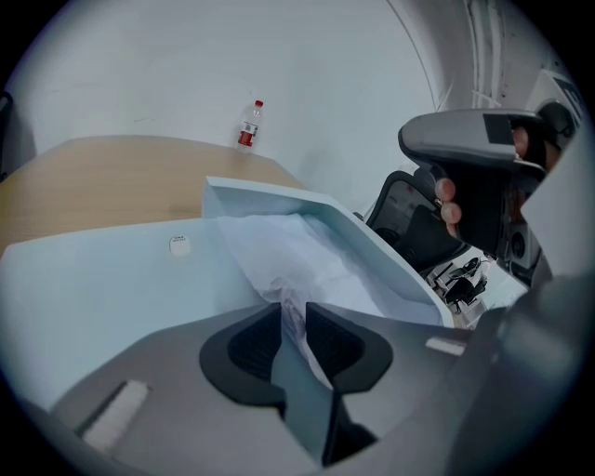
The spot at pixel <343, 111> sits 63.4 cm from the camera.
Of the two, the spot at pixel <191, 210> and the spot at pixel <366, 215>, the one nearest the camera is the spot at pixel <191, 210>.
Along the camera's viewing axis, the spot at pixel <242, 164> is 42.1 cm out.
